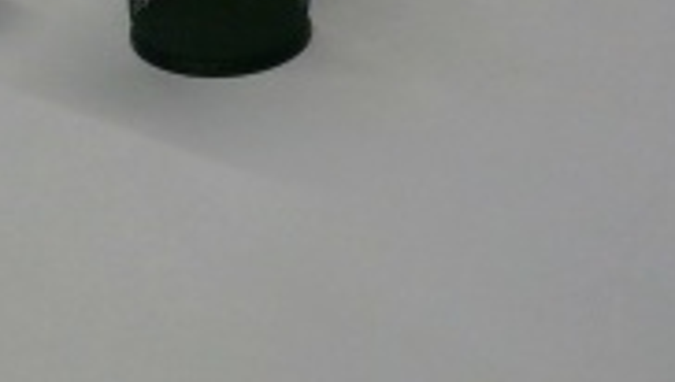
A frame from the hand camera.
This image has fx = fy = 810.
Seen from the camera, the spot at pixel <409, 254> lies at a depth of 25.7 centimeters.
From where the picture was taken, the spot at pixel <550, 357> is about 22.7 centimeters away.
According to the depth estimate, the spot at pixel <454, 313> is 23.8 centimeters from the camera.
